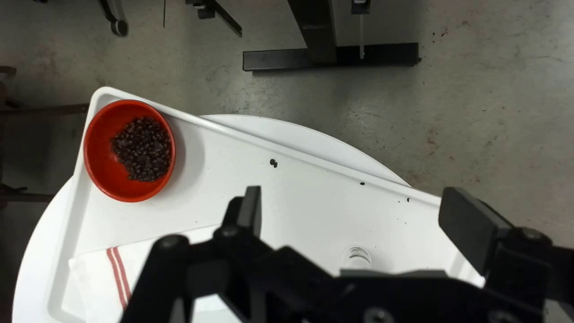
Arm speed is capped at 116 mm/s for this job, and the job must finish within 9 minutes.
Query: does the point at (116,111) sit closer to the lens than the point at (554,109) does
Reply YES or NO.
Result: YES
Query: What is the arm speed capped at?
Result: The arm speed is capped at 116 mm/s.
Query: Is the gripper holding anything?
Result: The gripper doesn't appear to be holding anything.
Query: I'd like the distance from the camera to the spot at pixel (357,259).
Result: 47.3 cm or so.
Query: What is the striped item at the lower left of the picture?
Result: A white cloth with red stripes
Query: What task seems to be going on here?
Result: Possibly clearing up small dark spilled pieces
